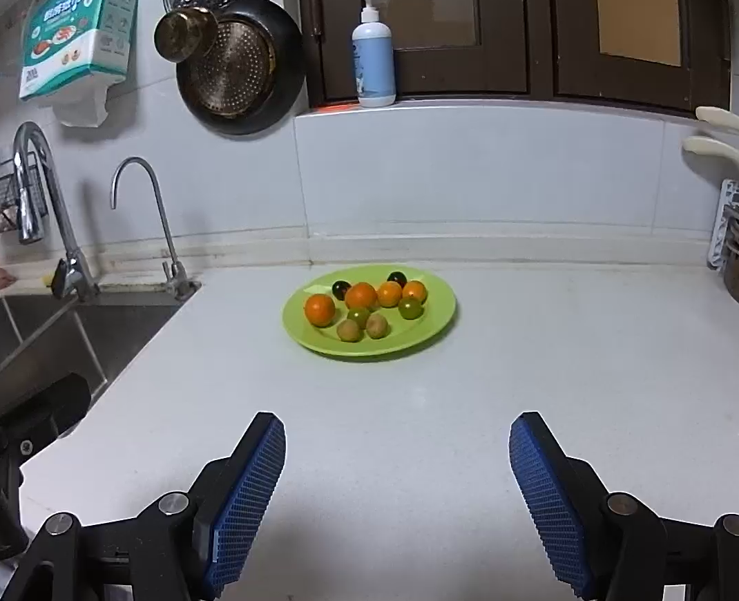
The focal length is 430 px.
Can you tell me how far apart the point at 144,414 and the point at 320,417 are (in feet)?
0.670

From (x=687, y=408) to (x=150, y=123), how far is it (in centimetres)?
88.6

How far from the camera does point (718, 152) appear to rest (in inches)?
17.71

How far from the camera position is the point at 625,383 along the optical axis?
38.0cm

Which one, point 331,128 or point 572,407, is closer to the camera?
point 572,407

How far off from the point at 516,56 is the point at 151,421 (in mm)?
708

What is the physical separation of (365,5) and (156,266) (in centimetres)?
61.1

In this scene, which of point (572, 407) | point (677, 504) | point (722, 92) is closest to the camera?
point (677, 504)

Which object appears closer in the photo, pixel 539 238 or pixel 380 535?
pixel 380 535

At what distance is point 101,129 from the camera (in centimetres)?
65.7

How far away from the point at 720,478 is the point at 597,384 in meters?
0.167

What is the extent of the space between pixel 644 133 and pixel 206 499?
27.47 inches

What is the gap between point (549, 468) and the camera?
0.085 meters

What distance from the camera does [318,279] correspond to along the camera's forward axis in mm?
611

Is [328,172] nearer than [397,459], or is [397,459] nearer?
[397,459]

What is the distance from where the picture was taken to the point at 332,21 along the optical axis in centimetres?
57.9

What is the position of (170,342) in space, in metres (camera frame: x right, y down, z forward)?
(-0.272, 0.057, 0.534)

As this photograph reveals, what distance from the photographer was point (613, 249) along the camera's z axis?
60.6 centimetres

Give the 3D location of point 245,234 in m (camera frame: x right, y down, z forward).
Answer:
(-0.220, -0.116, 0.723)

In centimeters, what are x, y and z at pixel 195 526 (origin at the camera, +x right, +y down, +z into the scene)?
(-3.5, 4.5, 7.1)

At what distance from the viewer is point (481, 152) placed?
23.19 inches

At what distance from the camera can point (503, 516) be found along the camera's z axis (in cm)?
27.7

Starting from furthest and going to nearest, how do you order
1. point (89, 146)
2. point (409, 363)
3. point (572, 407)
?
1. point (89, 146)
2. point (409, 363)
3. point (572, 407)
